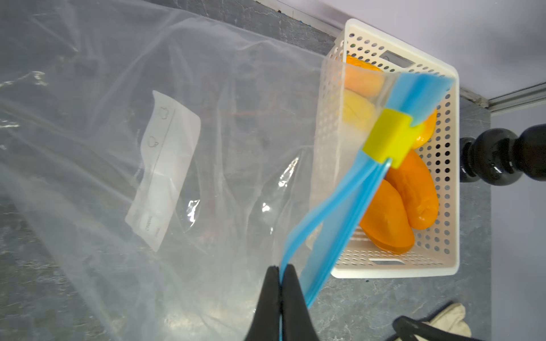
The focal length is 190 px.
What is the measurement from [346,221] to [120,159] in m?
0.280

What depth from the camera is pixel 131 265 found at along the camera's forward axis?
0.243m

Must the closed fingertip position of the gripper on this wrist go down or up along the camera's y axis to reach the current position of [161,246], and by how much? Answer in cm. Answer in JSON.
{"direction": "down", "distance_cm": 4.7}

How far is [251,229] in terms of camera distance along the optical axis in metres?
0.293

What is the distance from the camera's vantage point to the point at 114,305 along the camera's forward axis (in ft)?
0.769

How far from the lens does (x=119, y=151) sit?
0.245m

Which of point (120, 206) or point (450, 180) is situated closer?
point (120, 206)

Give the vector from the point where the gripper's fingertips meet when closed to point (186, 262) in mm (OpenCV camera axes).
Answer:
(-122, 71, 167)

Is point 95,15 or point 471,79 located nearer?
point 95,15

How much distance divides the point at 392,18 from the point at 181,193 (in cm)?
46.9

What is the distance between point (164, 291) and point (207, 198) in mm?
123

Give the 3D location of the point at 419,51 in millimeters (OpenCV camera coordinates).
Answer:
(241, -183, 321)

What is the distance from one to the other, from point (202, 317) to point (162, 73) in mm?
322

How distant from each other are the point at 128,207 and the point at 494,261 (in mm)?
809

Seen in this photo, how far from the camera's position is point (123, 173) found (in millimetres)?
246

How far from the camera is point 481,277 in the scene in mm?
469

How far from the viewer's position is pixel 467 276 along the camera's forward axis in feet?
1.483

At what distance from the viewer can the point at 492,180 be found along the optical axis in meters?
0.362

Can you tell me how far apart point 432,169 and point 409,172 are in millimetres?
76

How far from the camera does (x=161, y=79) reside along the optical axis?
0.873ft

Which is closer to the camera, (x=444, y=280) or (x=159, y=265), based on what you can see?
(x=159, y=265)

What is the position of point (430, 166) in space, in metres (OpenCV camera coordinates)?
(0.299, -0.003, 0.369)

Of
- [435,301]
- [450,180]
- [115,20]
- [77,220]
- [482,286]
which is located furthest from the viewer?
[482,286]

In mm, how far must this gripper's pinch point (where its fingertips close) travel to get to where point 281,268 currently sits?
4

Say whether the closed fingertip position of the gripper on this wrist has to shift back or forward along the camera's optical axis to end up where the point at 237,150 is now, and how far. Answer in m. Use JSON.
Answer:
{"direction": "forward", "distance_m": 0.198}

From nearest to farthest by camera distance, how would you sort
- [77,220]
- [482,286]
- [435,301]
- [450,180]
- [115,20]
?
[77,220] → [115,20] → [450,180] → [435,301] → [482,286]

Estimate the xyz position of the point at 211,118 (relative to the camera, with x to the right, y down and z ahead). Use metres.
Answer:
(-0.094, -0.069, 0.283)
